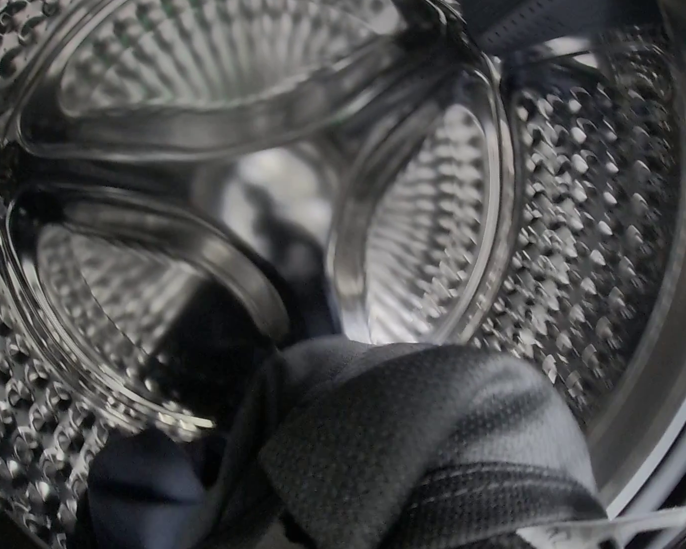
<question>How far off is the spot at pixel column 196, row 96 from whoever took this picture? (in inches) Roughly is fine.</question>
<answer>Approx. 6 inches.</answer>
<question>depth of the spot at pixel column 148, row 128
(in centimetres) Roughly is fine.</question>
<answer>Approx. 14 centimetres.</answer>
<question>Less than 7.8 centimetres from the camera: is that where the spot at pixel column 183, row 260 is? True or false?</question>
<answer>False.</answer>
